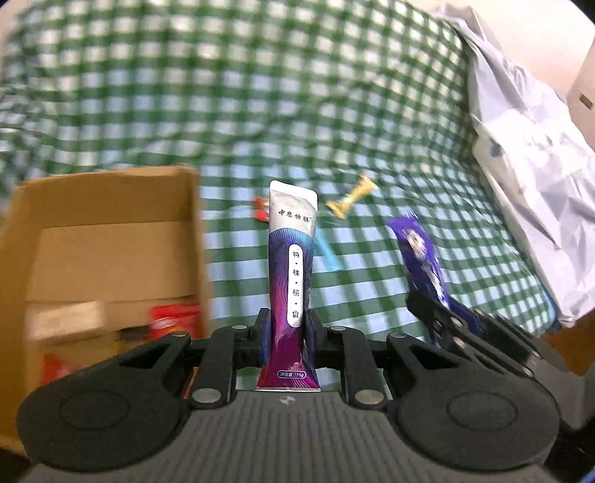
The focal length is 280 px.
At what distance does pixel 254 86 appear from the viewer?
479mm

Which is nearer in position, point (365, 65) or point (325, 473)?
point (325, 473)

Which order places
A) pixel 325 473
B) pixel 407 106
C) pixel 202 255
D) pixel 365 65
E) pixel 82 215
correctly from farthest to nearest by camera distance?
pixel 407 106
pixel 365 65
pixel 82 215
pixel 202 255
pixel 325 473

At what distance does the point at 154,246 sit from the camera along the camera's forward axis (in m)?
0.35

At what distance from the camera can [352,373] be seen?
0.07 meters

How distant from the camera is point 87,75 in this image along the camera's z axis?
1.149 feet

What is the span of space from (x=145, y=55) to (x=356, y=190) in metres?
0.49

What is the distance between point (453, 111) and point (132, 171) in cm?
83.6

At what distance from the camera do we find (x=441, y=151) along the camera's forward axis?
717mm

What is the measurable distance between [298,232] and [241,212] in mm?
301

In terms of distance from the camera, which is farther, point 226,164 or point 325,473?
point 226,164

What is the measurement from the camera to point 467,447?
0.04 m

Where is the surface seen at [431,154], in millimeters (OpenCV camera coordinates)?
(414, -276, 699)

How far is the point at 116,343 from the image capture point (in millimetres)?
254

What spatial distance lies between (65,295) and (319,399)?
37.2 centimetres

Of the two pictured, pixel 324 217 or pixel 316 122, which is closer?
pixel 324 217

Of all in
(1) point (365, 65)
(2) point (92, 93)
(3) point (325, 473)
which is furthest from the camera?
(1) point (365, 65)

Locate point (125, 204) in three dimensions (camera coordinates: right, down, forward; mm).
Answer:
(-229, -62, 335)

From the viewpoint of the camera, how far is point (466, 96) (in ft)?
2.06

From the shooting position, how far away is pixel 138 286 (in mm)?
316

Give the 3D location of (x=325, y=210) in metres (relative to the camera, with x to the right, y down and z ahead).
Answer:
(0.065, -0.070, 0.505)

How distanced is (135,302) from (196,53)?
17.74 inches

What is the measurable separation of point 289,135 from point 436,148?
1.516ft
